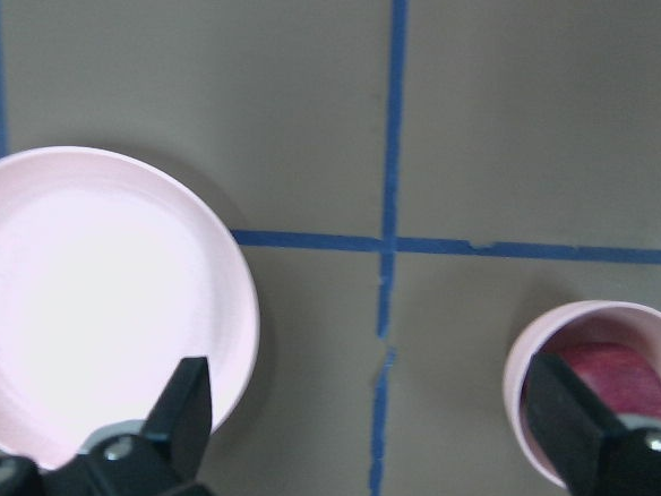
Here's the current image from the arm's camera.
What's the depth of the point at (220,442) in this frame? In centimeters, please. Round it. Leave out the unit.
36
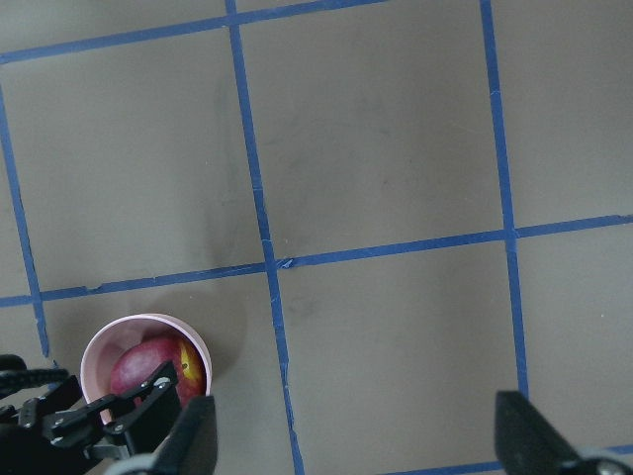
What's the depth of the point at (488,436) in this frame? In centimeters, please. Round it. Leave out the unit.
47
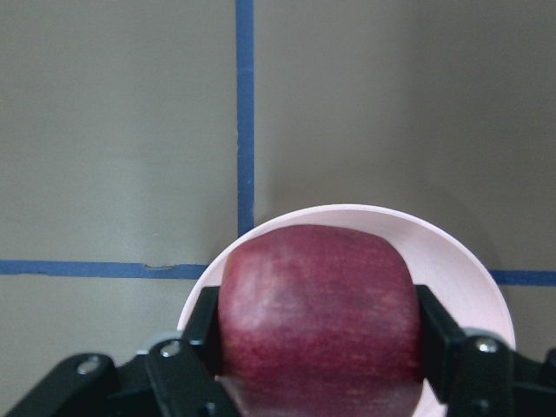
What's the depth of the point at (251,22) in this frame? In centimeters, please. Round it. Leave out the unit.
23
